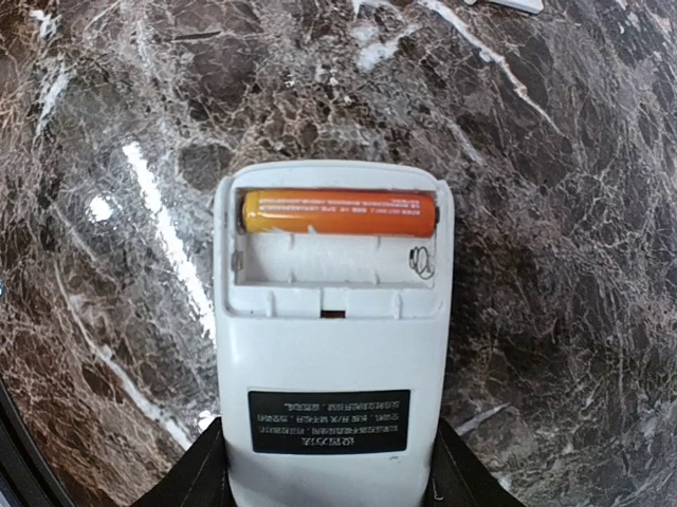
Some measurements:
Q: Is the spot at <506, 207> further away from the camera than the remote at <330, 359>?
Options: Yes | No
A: Yes
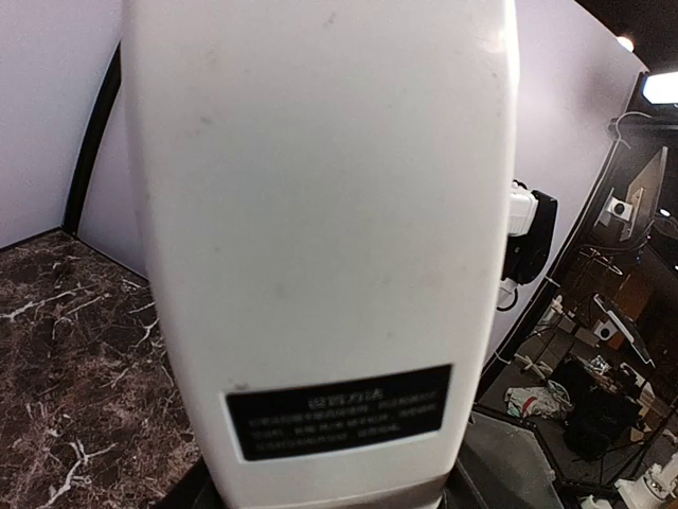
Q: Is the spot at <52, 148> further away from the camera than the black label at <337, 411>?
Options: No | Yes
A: Yes
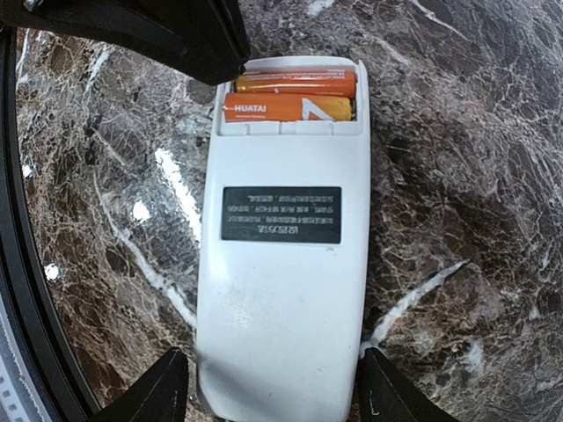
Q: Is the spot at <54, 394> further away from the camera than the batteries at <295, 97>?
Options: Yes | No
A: Yes
